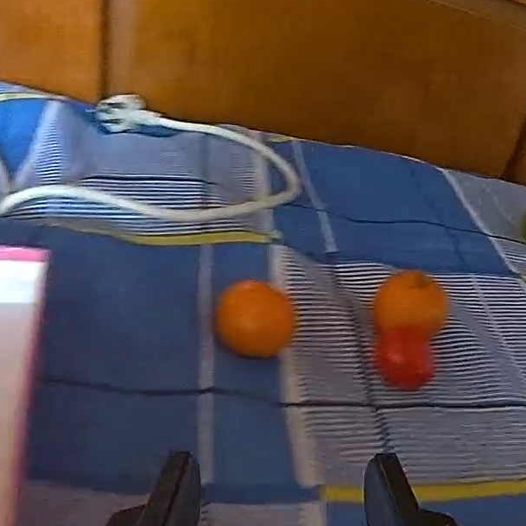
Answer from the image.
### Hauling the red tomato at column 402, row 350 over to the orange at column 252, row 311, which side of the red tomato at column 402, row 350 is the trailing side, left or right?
right

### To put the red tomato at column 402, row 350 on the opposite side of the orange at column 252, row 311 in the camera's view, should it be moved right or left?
left

